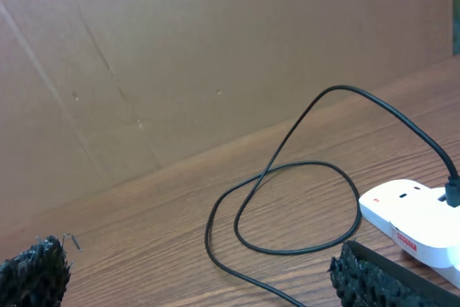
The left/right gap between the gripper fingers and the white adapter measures 0.18 metres right.
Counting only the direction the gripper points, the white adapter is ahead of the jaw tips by 0.10 metres.
